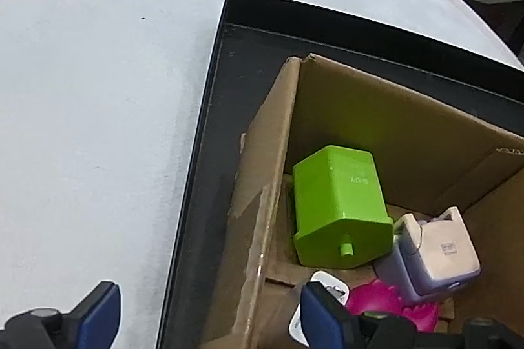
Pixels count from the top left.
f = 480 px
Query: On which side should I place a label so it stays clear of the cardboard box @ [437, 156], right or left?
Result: left
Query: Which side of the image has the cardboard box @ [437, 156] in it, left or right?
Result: right
